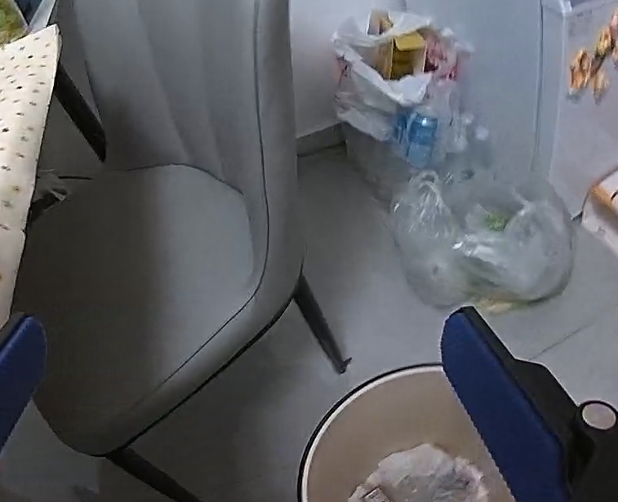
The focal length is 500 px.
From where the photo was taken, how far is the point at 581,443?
0.070 metres

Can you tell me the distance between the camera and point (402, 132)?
3.192 ft

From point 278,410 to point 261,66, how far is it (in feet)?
2.324

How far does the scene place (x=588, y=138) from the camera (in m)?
0.890

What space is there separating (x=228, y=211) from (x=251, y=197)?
0.168 metres

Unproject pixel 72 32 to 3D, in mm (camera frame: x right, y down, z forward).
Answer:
(-459, -420, 832)

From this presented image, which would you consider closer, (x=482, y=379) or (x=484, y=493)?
(x=482, y=379)

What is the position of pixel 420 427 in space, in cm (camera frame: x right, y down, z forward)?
(14.4, 22.6, 60.1)

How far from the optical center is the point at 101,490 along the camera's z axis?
0.867 m

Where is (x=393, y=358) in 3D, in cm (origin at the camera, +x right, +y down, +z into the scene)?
(16.8, 21.5, 97.1)

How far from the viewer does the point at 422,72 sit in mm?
1057

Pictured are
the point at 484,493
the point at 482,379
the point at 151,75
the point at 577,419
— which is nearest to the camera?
the point at 577,419

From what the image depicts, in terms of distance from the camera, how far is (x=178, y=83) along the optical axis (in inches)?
26.70

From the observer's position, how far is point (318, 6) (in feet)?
3.560

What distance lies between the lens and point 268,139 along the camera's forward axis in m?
0.461

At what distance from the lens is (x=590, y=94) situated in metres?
0.805

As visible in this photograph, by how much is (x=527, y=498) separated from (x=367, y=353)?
3.058 feet

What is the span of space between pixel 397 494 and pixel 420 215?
508mm

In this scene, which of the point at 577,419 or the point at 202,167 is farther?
the point at 202,167

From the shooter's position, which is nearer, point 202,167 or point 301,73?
point 202,167

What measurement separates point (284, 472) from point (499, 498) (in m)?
0.428

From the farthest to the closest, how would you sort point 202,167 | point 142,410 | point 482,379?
point 202,167
point 142,410
point 482,379

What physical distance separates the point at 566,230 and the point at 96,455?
2.530ft
